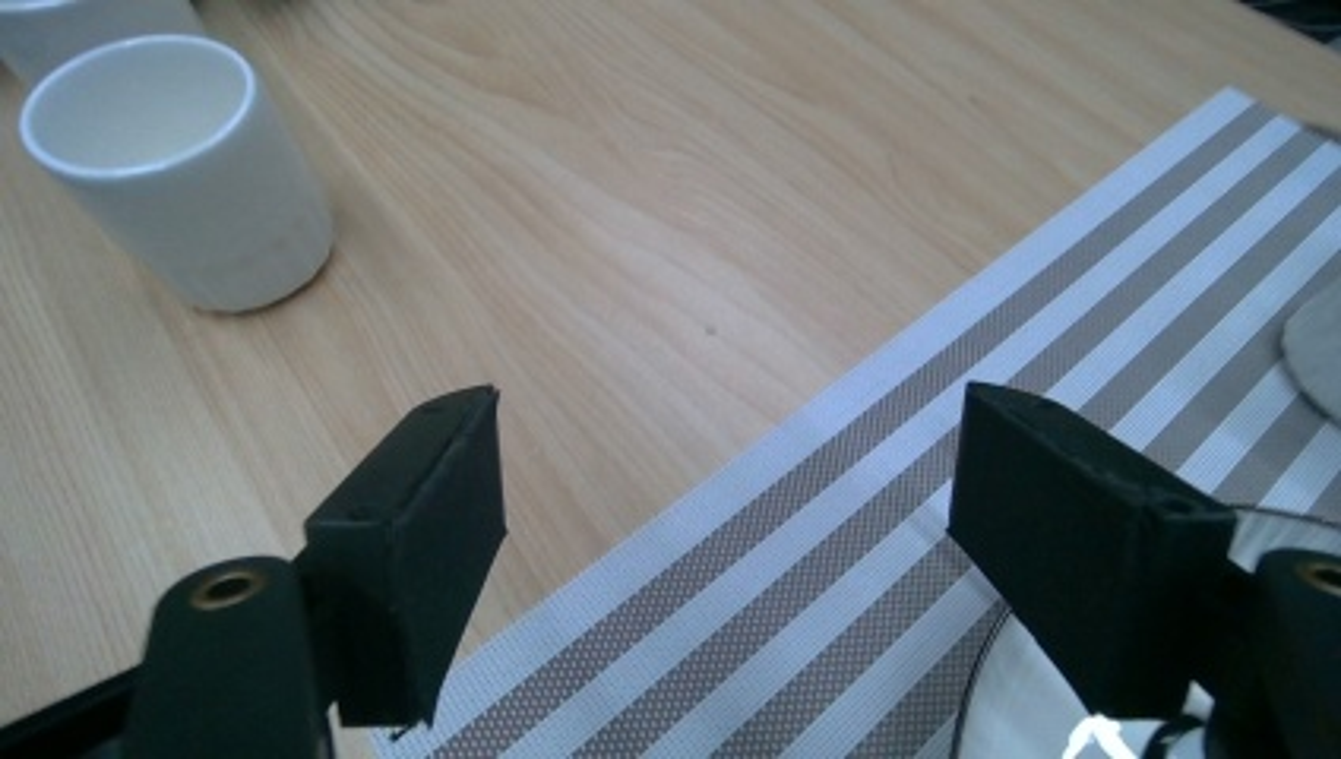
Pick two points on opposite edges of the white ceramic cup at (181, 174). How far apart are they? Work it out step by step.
Real size ~ 6.3 cm
Edge pixels: (113, 240), (263, 95)
Size in pixels = sqrt((263 - 113)**2 + (240 - 95)**2) = 209 px
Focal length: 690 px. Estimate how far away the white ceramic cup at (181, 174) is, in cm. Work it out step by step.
Distance from the camera = focal length * real size / size in pixels = 690 * 6.3 / 209 = 20.8 cm
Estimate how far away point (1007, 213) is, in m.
0.281
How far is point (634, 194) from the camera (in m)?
0.278
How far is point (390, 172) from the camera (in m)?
0.280
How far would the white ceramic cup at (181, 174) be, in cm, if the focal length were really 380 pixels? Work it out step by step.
Distance from the camera = focal length * real size / size in pixels = 380 * 6.3 / 209 = 11.5 cm
